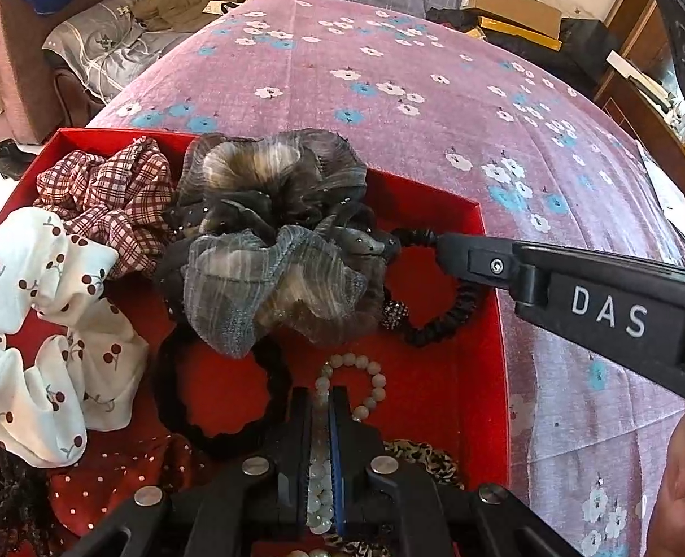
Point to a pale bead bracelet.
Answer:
[352,375]

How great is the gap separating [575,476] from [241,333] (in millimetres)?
196

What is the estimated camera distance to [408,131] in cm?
25.3

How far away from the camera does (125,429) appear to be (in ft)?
0.317

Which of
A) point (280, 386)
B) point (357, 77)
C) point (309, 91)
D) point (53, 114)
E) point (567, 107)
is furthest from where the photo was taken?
point (53, 114)

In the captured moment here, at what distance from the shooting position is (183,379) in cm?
12.0

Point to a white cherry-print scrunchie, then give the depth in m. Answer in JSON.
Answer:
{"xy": [29, 336], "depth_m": 0.104}

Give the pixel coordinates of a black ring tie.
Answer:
(165,398)

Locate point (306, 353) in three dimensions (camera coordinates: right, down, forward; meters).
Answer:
(-0.015, 0.031, 0.140)

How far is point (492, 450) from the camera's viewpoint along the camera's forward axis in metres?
0.117

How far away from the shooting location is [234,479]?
0.221 feet

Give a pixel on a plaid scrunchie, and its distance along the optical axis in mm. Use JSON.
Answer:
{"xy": [114, 190], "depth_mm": 123}

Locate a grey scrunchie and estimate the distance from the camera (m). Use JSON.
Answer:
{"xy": [278, 245], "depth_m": 0.107}

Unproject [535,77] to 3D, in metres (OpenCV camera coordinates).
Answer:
(0.333, -0.351, 0.456)

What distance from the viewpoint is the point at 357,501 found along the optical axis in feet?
0.220

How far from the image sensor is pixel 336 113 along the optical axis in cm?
24.4

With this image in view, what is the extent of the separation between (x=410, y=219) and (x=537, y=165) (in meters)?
0.197

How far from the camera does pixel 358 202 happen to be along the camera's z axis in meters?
0.139

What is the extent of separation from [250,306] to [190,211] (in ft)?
0.180

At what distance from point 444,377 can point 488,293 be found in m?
0.044

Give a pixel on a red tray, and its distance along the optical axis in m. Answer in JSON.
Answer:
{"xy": [436, 381], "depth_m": 0.150}

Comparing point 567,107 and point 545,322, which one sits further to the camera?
point 567,107

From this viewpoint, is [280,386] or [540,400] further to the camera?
[540,400]
